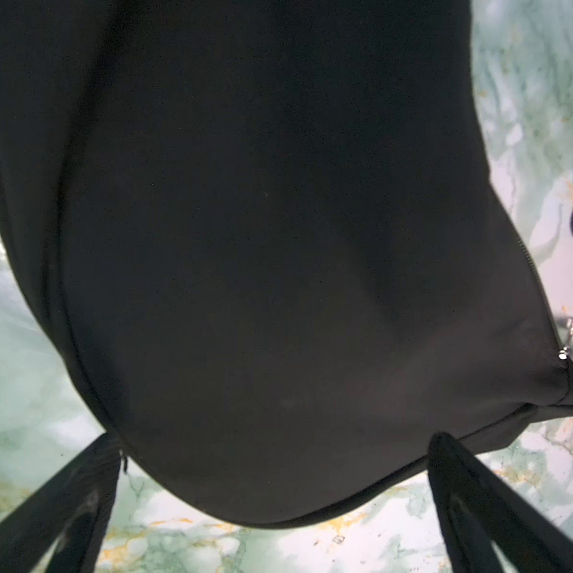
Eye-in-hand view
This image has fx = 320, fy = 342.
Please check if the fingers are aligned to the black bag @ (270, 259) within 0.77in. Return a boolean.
false

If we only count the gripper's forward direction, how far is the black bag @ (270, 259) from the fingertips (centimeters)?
4.0cm

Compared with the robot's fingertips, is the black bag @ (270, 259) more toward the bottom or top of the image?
top

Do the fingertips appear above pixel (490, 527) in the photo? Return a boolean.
true

